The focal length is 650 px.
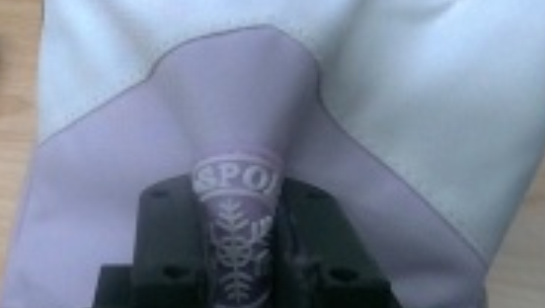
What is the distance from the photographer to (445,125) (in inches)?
4.58

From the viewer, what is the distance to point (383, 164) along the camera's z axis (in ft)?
0.386

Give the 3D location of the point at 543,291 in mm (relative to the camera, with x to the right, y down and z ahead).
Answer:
(77, 41, 199)

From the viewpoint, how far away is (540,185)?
217mm

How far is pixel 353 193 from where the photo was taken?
4.64 inches

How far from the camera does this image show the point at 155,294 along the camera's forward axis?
0.072 m

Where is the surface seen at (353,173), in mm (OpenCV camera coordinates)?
(14, 4, 118)

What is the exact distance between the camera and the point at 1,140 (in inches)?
9.26

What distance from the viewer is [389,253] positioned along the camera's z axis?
12.1 cm

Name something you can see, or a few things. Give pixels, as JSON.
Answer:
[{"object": "white glove", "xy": [342, 28]}]

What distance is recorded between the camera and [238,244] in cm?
9.3
